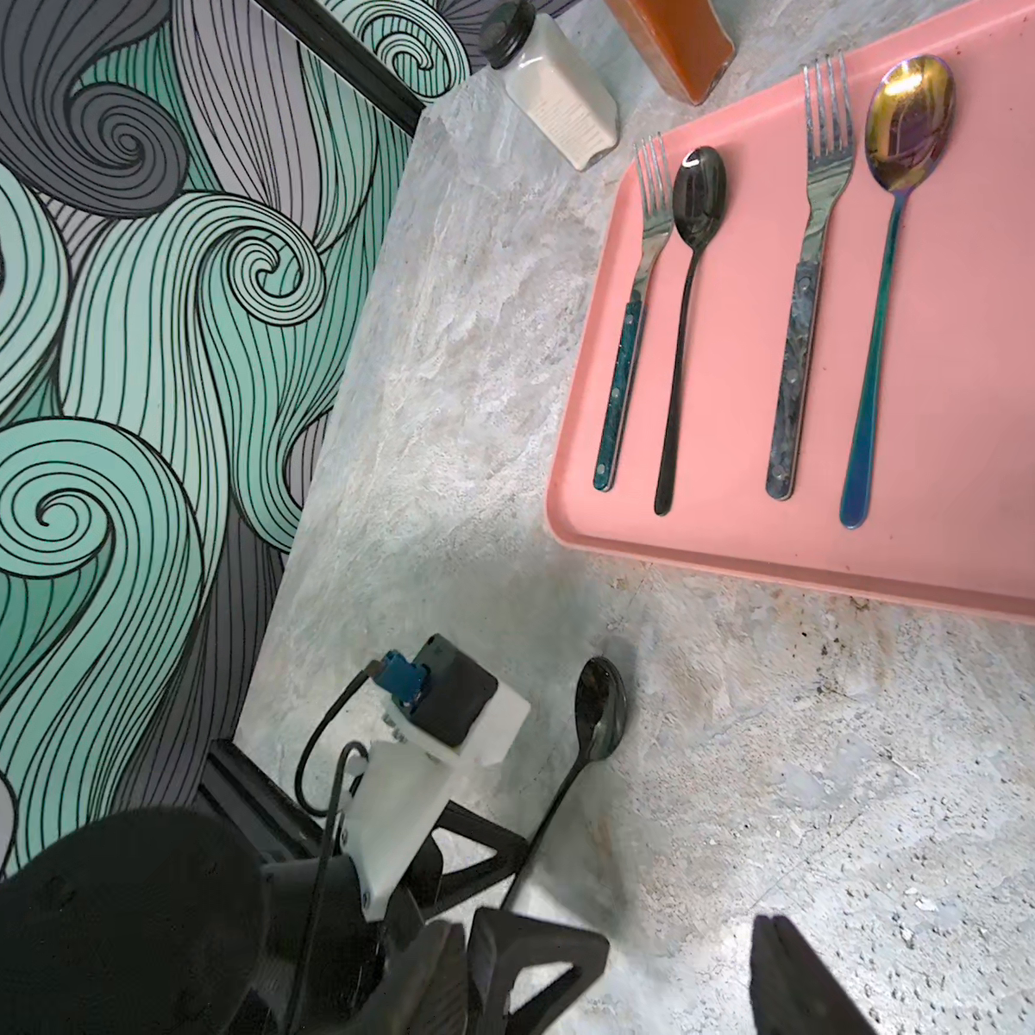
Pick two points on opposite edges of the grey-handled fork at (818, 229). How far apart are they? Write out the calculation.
True size ~ 19.0 cm
Opposite edges: (799, 447), (833, 61)
Size in pixels = sqrt((833 - 799)**2 + (447 - 61)**2) = 387 px
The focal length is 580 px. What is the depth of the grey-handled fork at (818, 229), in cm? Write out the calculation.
Depth = focal length * true size / size in pixels = 580 * 19.0 / 387 = 28.5 cm
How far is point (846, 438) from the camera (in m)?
0.25
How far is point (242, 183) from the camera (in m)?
0.61
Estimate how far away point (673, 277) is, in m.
0.33
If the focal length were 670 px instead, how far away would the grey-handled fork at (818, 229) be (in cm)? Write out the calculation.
Depth = focal length * true size / size in pixels = 670 * 19.0 / 387 = 32.9 cm
